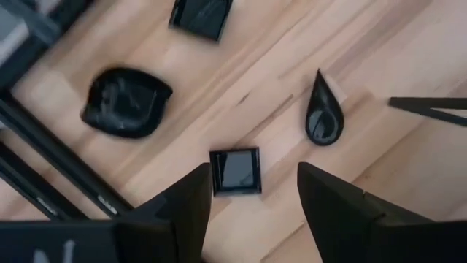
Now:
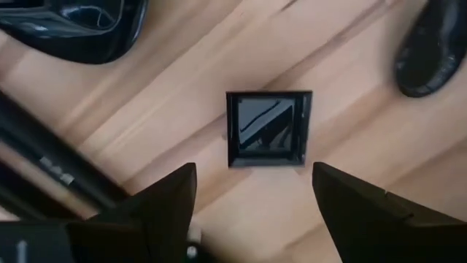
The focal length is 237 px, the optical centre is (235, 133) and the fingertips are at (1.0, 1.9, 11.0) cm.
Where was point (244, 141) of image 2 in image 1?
[223, 180]
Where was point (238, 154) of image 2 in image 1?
[220, 189]
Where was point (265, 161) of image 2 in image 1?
[239, 192]
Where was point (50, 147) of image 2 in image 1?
[103, 189]
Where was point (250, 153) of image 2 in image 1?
[228, 187]
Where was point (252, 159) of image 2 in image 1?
[230, 192]
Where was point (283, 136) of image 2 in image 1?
[248, 175]
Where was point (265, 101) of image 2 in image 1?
[234, 154]
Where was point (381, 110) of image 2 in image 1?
[307, 155]
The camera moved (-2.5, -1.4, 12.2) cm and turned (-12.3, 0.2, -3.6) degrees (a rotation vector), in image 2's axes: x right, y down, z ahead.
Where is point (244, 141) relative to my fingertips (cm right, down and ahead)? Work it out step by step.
In image 1: (223, 180)
Lens distortion: small
Corrected for the turn = (223, 180) rotated by (12.3, -0.2, 3.6) degrees = (221, 128)
Parallax in x = 221 - 244 = -23 px
Pixels from centre = 221 - 235 = -14 px
Depth = (focal length * move right - pixels from centre * move ahead) / parallax = (237 * (-2.5) - (-14) * 12.2) / (-23) = (-592.5 - (-170.8)) / (-23) = -421.7 / (-23) = 18.3 cm
Right of the camera = (x - centre x) * depth / focal length = (244 - 235) * 18.3 / 237 = 0.7 cm
Down from the camera = (y - centre y) * depth / focal length = (141 - 133) * 18.3 / 237 = 0.6 cm
Offset = (right, down, depth) - fingertips = (0.7, 0.6, 18.3) - (1.0, 1.9, 11.0) = (-0.3, -1.3, 7.3) cm
Between the fingers? no
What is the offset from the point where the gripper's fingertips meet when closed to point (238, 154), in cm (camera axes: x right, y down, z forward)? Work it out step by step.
In image 1: (220, 189)
Lens distortion: small
Corrected for the turn = (220, 189) rotated by (12.3, -0.2, 3.6) degrees = (218, 136)
Parallax in x = 218 - 238 = -20 px
Pixels from centre = 218 - 235 = -17 px
Depth = (focal length * move right - pixels from centre * move ahead) / parallax = (237 * (-2.5) - (-17) * 12.2) / (-20) = (-592.5 - (-207.4)) / (-20) = -385.1 / (-20) = 19.3 cm
Right of the camera = (x - centre x) * depth / focal length = (238 - 235) * 19.3 / 237 = 0.2 cm
Down from the camera = (y - centre y) * depth / focal length = (154 - 133) * 19.3 / 237 = 1.7 cm
Offset = (right, down, depth) - fingertips = (0.2, 1.7, 19.3) - (1.0, 1.9, 11.0) = (-0.8, -0.2, 8.3) cm
Between the fingers? no
